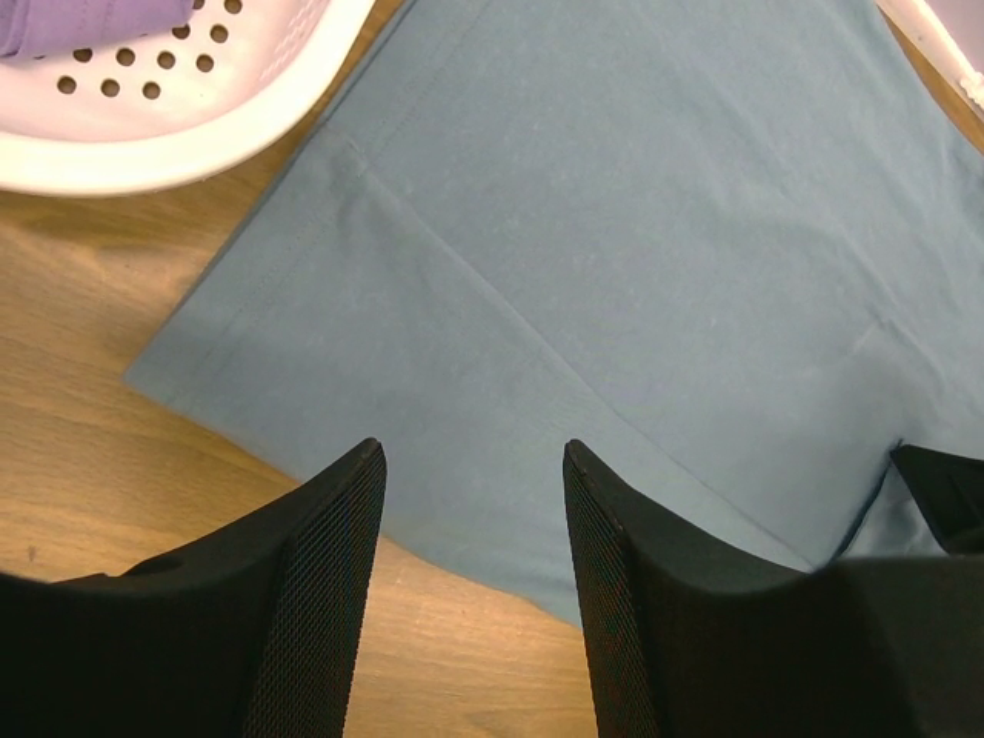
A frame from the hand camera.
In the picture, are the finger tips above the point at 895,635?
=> Yes.
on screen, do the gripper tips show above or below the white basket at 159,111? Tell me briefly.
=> In the picture, the gripper tips are below the white basket at 159,111.
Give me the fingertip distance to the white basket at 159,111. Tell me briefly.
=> Looks like 6.6 inches.
